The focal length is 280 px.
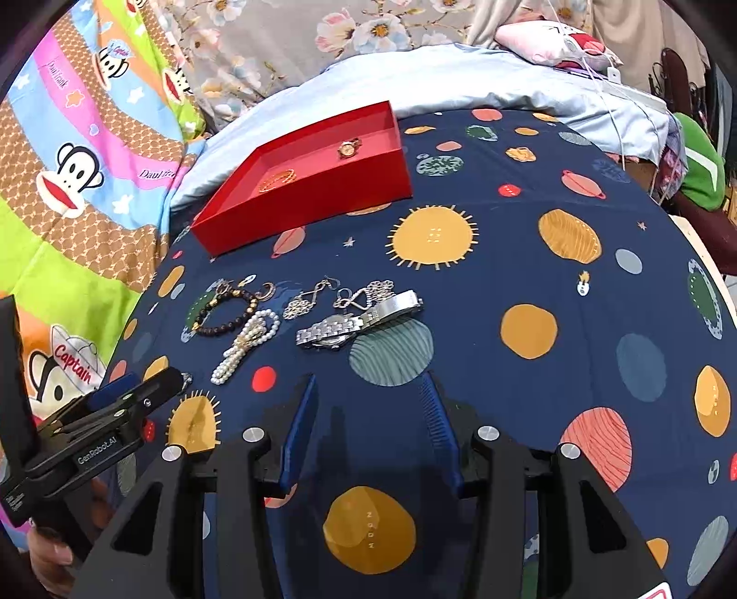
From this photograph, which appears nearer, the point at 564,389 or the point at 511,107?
the point at 564,389

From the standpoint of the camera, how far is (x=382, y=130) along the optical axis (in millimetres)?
386

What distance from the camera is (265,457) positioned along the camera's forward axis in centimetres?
7.1

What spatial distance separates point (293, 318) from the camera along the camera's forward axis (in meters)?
0.202

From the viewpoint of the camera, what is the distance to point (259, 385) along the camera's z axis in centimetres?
17.7

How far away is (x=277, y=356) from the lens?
187 millimetres

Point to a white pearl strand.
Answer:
(245, 338)

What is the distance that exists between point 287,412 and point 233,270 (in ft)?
0.739

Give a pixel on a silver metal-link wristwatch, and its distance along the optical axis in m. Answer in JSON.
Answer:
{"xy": [355, 322], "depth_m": 0.178}

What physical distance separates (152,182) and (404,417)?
0.757 meters

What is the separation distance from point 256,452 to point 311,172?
1.228 ft

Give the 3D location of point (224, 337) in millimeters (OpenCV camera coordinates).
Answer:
(-123, 23, 216)

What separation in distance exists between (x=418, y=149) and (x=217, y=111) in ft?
3.805

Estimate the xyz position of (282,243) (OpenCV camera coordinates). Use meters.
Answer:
(-0.087, -0.067, 0.269)

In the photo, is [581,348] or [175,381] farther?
[175,381]

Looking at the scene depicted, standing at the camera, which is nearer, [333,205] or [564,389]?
[564,389]

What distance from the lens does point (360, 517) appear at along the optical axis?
0.366 feet

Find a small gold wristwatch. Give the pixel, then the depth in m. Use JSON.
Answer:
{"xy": [348, 148], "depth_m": 0.346}

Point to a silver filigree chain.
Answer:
(368, 293)

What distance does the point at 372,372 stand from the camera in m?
0.159

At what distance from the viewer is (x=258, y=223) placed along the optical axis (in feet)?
0.869
